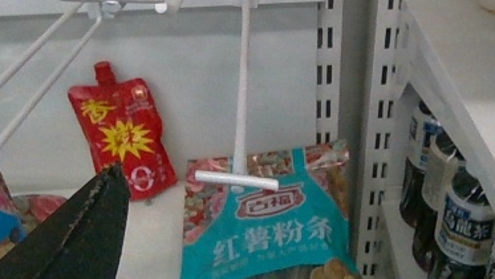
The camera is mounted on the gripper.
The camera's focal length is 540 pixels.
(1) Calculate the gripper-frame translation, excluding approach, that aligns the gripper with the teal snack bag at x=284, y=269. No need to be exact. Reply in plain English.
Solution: Slide 2 centimeters left and 35 centimeters down.
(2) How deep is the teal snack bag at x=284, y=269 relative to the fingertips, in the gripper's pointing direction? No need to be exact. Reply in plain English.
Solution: 26 centimeters along the approach axis.
